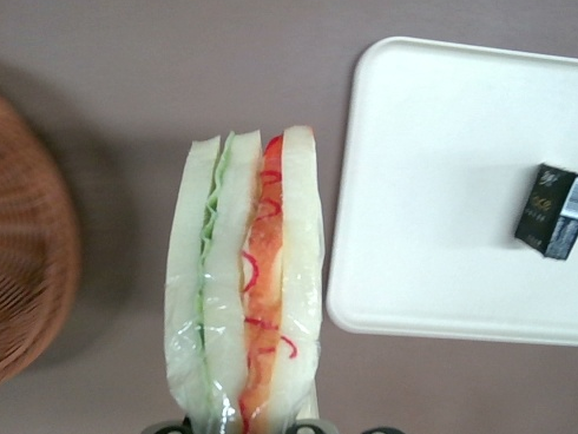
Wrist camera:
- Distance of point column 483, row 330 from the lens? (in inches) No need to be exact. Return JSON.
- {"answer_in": 18}
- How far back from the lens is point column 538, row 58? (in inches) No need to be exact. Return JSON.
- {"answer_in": 15}
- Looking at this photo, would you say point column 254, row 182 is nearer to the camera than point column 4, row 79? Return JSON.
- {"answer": true}
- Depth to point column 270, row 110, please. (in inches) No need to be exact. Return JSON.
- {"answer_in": 15}
